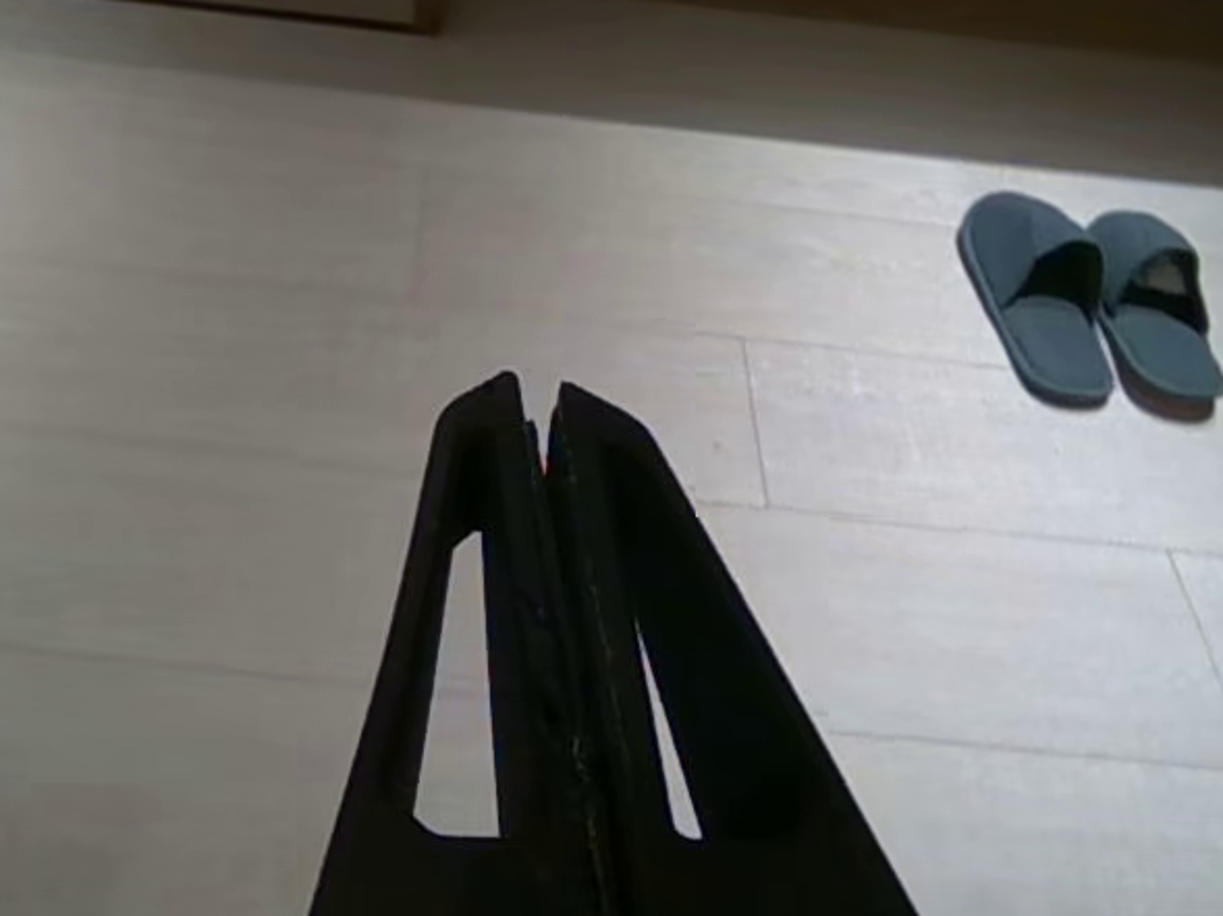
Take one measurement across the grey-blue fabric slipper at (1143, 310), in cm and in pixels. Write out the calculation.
Physical span ~ 9.2 cm
Opposite edges: (1104, 320), (1203, 297)
Apparent span = sqrt((1203 - 1104)**2 + (320 - 297)**2) = 102 px
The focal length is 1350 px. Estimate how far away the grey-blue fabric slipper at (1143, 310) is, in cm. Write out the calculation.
Depth = focal length * physical span / apparent span = 1350 * 9.2 / 102 = 121.8 cm
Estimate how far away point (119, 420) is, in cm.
101.3
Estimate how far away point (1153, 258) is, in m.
1.19
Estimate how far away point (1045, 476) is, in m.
1.07
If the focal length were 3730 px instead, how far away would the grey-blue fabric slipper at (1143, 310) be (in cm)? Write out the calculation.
Depth = focal length * physical span / apparent span = 3730 * 9.2 / 102 = 336.4 cm
